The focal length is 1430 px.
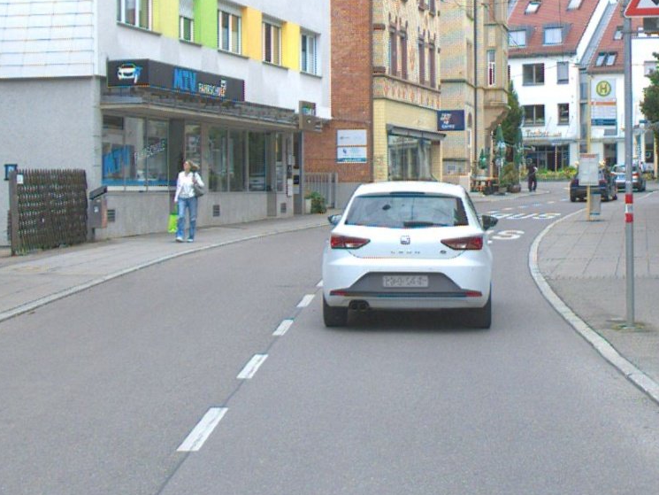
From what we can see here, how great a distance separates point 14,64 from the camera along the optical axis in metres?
32.1

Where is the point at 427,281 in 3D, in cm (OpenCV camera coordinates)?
(94, 31, 1363)

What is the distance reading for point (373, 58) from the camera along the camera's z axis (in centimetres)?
5606

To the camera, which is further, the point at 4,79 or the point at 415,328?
the point at 4,79

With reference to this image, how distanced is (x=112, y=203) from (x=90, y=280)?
11.5m

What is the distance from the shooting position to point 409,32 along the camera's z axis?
2362 inches

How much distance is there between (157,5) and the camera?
35.0 m

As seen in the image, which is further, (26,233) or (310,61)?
(310,61)

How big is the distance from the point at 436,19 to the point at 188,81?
32.7 m

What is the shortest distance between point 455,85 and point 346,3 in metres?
16.2

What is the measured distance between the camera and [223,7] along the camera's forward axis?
1558 inches

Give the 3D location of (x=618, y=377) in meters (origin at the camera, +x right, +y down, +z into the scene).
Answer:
(2.26, 0.97, 11.12)

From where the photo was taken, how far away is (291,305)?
1714 cm

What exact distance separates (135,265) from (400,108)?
1373 inches

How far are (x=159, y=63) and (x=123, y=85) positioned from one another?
2.96 meters

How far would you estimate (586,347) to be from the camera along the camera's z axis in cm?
1293

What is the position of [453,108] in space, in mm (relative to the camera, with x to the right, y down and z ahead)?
(6248, -6660, 71503)

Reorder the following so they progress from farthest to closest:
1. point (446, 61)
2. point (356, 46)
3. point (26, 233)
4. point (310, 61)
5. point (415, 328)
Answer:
1. point (446, 61)
2. point (356, 46)
3. point (310, 61)
4. point (26, 233)
5. point (415, 328)

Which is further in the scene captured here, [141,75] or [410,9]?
[410,9]

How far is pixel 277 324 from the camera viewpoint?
14985 mm

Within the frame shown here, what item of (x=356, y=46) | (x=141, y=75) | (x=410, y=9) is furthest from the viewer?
(x=410, y=9)

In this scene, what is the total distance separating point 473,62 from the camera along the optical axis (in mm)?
74656

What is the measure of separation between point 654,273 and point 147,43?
16.6m
